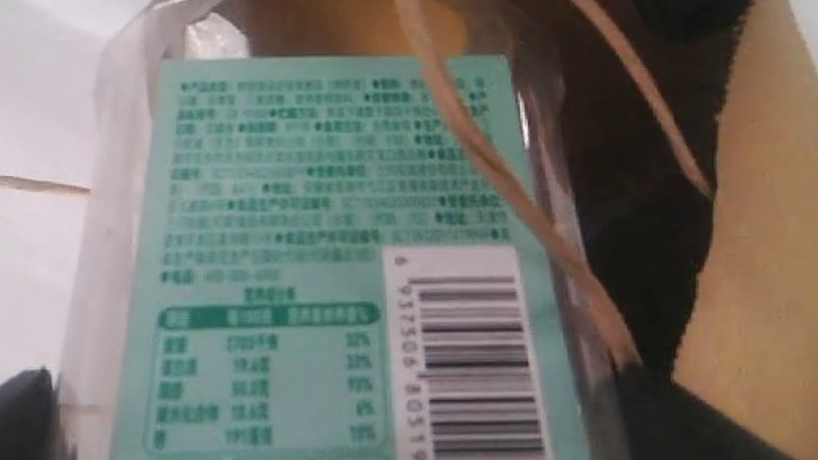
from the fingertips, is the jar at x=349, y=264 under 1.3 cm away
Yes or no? no
